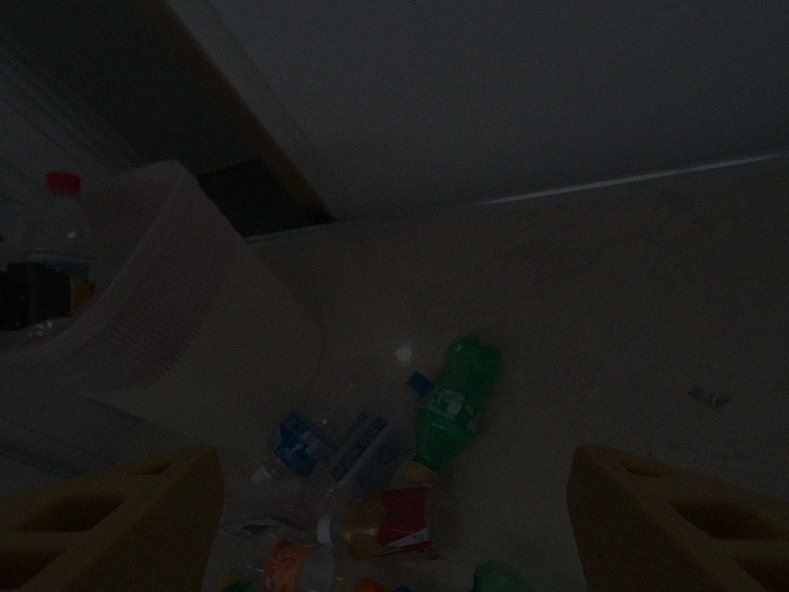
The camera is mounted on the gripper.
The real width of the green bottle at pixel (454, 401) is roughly 57 millimeters.
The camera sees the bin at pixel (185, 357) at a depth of 485 millimeters.
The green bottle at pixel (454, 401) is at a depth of 475 millimeters.
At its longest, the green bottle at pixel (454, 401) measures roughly 135 millimeters.
